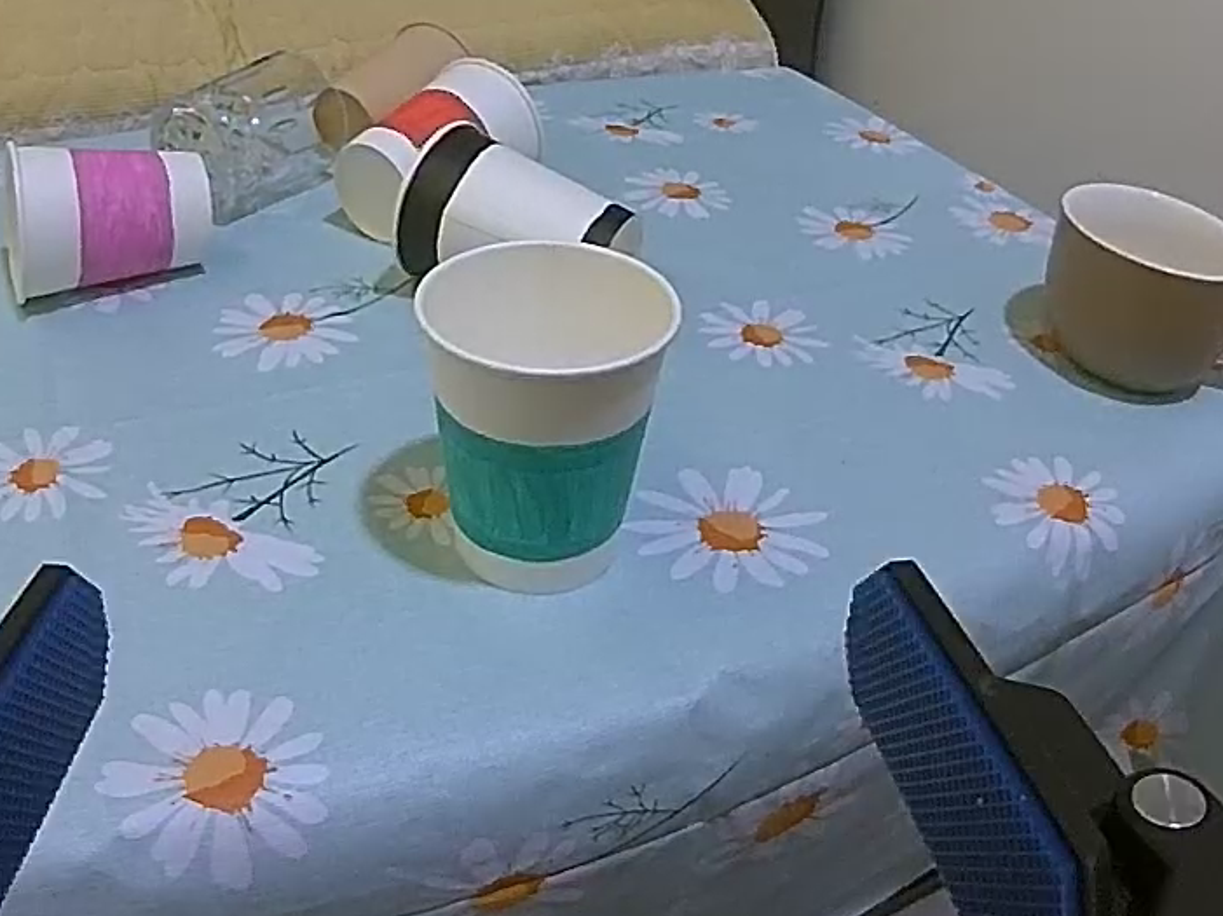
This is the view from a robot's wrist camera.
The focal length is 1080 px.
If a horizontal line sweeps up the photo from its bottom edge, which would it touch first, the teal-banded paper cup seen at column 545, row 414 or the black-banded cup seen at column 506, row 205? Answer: The teal-banded paper cup.
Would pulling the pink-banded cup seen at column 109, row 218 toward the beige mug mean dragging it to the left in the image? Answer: No.
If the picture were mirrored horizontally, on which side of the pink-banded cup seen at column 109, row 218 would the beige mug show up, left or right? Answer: Left.
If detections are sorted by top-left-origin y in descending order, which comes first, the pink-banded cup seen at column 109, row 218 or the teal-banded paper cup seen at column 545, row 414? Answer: The teal-banded paper cup.
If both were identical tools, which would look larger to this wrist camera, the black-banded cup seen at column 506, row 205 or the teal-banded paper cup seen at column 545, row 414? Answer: The teal-banded paper cup.
